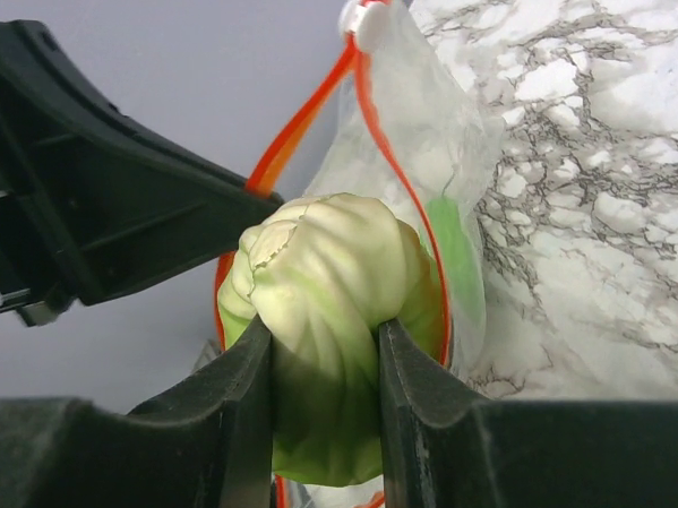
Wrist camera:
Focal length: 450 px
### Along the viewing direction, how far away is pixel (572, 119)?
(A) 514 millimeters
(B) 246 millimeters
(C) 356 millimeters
C

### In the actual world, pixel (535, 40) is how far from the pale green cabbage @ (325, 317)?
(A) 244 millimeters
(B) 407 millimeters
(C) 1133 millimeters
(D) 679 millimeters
B

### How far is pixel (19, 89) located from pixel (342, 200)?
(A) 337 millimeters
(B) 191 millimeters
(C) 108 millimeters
C

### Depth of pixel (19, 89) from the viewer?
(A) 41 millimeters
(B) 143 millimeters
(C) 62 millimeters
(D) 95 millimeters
B

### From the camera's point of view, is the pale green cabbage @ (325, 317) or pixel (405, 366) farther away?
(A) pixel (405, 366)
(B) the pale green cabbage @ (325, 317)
B

